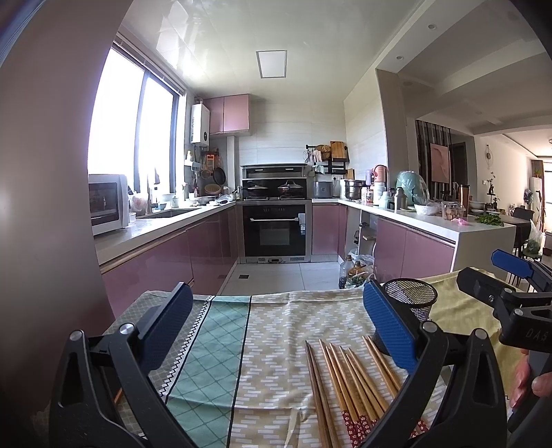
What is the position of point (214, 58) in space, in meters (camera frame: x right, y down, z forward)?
(-0.635, -1.651, 1.588)

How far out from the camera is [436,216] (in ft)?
3.192

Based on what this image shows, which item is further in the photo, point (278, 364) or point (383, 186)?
point (383, 186)

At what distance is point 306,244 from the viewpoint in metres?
2.616

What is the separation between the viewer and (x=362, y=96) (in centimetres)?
208.0

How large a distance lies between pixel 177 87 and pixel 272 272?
96.59 inches

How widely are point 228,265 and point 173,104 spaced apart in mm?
2039

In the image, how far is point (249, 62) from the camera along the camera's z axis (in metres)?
1.739

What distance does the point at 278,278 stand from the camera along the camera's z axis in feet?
7.331

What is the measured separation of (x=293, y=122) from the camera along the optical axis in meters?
2.872

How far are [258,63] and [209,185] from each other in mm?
1726

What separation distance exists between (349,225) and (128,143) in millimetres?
2297

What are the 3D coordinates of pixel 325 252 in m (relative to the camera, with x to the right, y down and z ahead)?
(0.606, 0.372, 2.637)

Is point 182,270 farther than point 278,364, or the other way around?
point 182,270

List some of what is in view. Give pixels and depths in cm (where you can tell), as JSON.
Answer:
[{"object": "black mesh cup", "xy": [412, 300]}, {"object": "patterned tablecloth", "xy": [269, 345], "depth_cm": 29.5}]

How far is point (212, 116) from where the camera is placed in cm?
260.6

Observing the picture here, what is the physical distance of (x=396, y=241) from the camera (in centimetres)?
115.4
